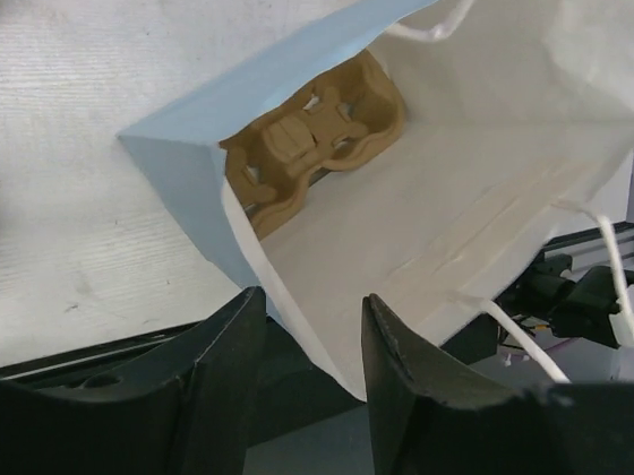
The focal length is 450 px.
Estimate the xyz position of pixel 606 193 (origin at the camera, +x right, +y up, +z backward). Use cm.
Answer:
(44.5, 6.7, -67.0)

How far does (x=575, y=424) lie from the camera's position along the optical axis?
0.030 m

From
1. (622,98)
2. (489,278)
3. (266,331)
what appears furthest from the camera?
(266,331)

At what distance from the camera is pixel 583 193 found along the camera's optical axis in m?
0.211

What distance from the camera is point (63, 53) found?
0.324 meters

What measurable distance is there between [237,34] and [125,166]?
0.144m

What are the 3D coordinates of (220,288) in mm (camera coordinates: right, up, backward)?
(-89, -48, -411)

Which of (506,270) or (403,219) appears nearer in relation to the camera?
(506,270)

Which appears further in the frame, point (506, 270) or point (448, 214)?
point (448, 214)

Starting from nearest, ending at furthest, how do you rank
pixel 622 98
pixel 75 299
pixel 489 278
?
1. pixel 489 278
2. pixel 622 98
3. pixel 75 299

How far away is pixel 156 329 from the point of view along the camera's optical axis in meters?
0.392

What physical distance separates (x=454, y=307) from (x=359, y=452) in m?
0.398

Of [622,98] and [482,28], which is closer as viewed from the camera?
[622,98]

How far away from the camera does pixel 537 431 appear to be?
0.032m

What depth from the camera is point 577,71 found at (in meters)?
0.246

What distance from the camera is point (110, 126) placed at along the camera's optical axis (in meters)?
0.346

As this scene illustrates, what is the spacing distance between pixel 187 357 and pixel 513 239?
0.177m

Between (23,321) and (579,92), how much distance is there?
0.414 metres

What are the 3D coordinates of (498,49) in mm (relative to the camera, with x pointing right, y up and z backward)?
(117, 121, -284)

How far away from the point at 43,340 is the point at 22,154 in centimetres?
14.5

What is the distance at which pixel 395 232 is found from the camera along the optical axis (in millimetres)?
284

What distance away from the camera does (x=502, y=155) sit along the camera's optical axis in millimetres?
283

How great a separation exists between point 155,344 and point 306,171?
202 mm
